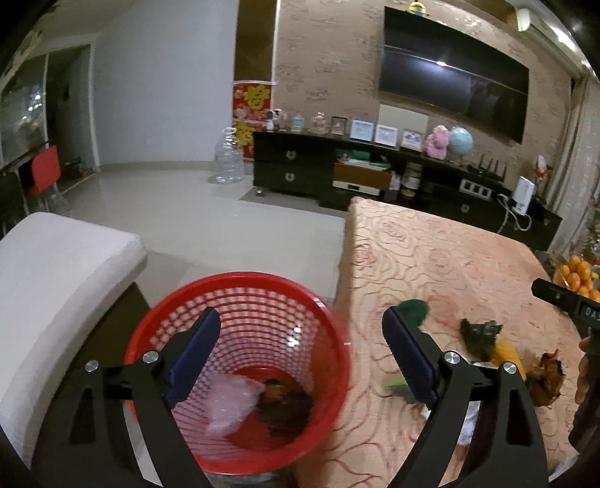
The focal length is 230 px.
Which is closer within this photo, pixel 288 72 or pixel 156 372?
pixel 156 372

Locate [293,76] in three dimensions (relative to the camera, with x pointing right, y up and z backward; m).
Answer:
(-0.044, 1.266, -1.349)

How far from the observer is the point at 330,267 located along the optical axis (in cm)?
99.0

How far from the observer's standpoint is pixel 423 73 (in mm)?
1020

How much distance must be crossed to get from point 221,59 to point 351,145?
52.98 inches

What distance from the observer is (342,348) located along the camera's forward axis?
7.01 inches

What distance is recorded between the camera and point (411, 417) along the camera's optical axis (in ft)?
0.58

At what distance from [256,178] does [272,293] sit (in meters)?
1.29

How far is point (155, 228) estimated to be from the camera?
1.16 metres

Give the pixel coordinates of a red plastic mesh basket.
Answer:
(240,360)

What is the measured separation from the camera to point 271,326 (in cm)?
27.7

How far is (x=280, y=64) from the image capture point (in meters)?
1.30

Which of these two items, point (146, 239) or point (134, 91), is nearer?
point (146, 239)

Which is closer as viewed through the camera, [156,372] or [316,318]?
[156,372]

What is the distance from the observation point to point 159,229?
1.16m

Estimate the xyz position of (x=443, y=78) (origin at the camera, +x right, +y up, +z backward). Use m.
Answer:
(0.953, 1.137, -0.991)

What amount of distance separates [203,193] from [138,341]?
5.068 feet

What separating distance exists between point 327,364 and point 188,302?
16.5 cm
